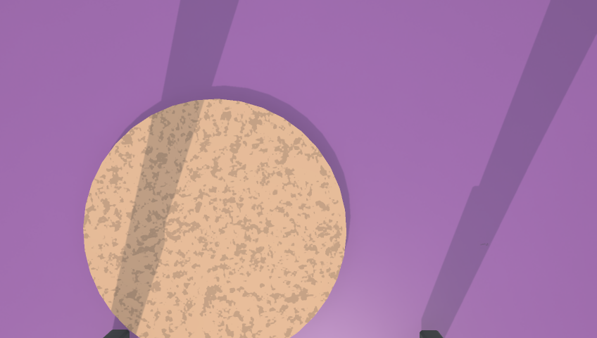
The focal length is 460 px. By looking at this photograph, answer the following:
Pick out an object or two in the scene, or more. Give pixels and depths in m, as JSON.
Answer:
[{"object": "coaster", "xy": [215, 224], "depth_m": 0.153}]

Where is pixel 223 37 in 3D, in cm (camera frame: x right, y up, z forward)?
(-2.5, 4.4, 15.7)

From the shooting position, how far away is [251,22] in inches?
6.17

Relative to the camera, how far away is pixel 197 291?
0.153m

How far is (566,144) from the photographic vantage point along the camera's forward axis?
158 millimetres

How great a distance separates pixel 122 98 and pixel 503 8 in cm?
13.3

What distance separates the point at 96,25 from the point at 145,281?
0.286ft

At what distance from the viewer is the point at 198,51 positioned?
6.16 inches

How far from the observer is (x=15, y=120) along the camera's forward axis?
156mm

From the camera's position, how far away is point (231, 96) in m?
0.157

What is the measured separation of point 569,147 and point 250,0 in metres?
0.119

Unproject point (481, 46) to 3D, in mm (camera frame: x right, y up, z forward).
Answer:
(62, 41, 157)

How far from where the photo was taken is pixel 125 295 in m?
0.153

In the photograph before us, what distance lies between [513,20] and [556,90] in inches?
1.10

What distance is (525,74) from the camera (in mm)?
157
